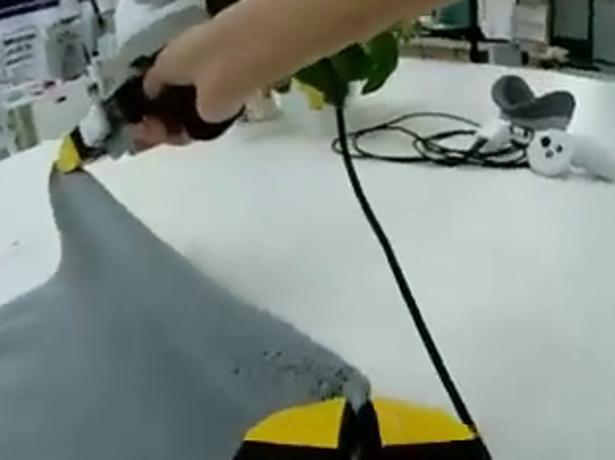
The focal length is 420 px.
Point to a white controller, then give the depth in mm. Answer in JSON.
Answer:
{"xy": [570, 153], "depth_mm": 462}

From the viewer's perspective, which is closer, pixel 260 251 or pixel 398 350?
pixel 398 350

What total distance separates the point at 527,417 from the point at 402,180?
354 millimetres

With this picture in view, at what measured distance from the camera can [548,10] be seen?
462.1cm

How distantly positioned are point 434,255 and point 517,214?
12.7 cm

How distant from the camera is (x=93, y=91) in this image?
2.422 meters

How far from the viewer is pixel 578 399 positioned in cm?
19.9

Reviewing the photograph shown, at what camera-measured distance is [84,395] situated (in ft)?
0.785

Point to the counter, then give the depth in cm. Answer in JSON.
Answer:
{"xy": [550, 263], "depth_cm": 32.5}

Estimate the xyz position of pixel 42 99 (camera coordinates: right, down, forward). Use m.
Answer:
(-1.709, -0.773, 2.175)

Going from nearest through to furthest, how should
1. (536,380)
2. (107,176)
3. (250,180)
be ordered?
1. (536,380)
2. (250,180)
3. (107,176)

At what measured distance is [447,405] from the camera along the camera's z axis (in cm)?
21.9

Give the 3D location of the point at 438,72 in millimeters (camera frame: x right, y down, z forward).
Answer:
(433, -540, 1310)

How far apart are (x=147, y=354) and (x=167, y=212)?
0.249 metres

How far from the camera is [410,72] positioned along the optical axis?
1.324 m

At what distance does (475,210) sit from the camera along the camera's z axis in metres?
0.426

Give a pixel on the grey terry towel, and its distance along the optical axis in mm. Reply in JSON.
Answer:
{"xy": [54, 399], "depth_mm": 237}

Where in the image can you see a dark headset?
[532,99]

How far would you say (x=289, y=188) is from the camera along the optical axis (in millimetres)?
515

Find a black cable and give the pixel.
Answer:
[392, 261]

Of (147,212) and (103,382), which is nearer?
(103,382)

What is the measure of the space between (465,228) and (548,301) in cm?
13.0
